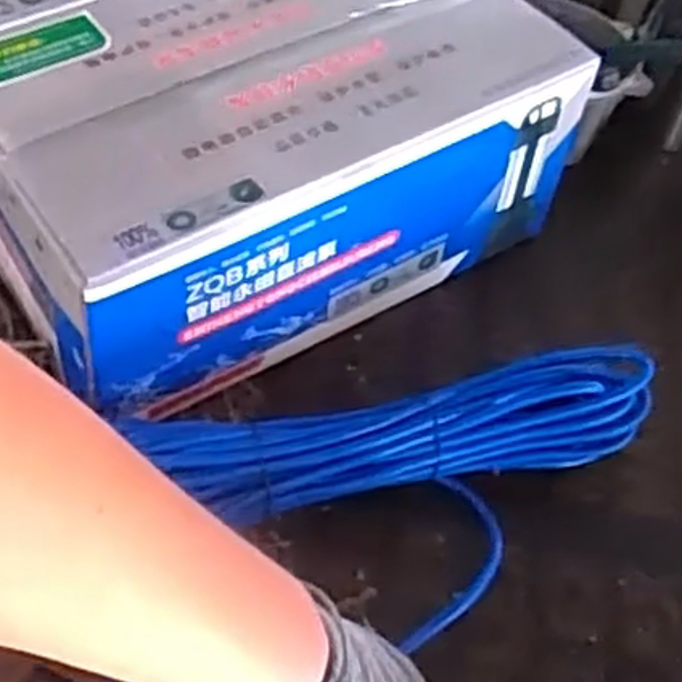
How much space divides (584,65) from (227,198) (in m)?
0.284

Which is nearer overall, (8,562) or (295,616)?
(8,562)

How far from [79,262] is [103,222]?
3.1cm

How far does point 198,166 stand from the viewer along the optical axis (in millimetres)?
596

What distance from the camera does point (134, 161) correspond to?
23.27 inches

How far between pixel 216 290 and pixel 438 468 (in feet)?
0.602

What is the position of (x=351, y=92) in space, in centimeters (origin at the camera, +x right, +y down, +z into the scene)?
(0.7, -16.2, 65.5)

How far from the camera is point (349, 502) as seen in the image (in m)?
0.667

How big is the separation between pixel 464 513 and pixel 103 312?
26.5 cm

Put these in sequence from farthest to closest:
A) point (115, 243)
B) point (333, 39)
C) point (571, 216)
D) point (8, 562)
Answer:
point (571, 216)
point (333, 39)
point (115, 243)
point (8, 562)

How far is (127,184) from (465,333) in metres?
0.303

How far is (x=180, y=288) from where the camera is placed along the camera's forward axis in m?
0.594

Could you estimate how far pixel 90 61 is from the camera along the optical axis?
64.9 centimetres

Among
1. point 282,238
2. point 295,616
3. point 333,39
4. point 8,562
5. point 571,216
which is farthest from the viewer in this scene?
point 571,216

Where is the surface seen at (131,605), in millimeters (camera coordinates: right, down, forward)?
(-67, 84, 319)

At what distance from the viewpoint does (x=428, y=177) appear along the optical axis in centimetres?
67.5

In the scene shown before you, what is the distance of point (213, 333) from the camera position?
646mm

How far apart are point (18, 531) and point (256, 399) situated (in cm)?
43.6

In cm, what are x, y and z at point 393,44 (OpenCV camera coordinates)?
(3.5, -20.2, 68.5)

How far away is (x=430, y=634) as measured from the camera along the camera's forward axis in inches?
24.17

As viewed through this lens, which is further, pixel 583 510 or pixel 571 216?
pixel 571 216

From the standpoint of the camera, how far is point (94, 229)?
558mm
